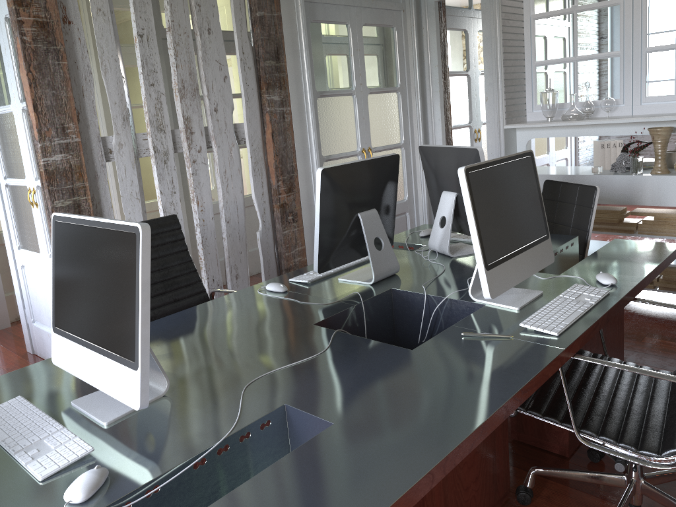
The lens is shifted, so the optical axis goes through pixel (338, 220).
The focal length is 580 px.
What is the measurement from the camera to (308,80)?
3.55m

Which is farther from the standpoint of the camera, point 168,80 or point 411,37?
point 168,80

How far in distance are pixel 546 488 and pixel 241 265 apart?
192 centimetres

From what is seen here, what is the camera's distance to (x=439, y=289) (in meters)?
2.17

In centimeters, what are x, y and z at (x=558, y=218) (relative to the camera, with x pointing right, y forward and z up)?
(122, 323, 1)

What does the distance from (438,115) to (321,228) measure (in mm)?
2548

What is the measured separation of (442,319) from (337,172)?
26.0 inches

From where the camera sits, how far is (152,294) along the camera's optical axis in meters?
2.49

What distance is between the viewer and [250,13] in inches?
130

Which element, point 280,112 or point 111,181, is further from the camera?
point 111,181

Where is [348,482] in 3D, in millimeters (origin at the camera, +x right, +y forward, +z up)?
(19, 1100, -492)

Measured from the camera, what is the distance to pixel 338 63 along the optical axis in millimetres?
3854

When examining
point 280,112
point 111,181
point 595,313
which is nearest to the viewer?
point 595,313

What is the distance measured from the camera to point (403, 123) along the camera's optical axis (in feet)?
14.4

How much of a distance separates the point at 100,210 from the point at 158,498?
71.2 inches

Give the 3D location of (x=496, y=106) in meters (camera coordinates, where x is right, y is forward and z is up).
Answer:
(1.11, 4.11, 0.80)

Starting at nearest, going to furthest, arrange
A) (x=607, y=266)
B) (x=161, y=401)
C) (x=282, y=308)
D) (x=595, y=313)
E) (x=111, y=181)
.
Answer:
(x=161, y=401)
(x=595, y=313)
(x=282, y=308)
(x=607, y=266)
(x=111, y=181)

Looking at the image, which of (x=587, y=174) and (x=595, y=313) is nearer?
(x=595, y=313)

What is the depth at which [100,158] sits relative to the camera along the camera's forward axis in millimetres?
2696

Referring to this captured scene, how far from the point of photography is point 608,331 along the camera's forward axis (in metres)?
2.55

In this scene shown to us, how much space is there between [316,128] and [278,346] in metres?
2.18

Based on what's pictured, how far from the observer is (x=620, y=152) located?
3.82 metres

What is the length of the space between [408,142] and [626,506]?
304 cm
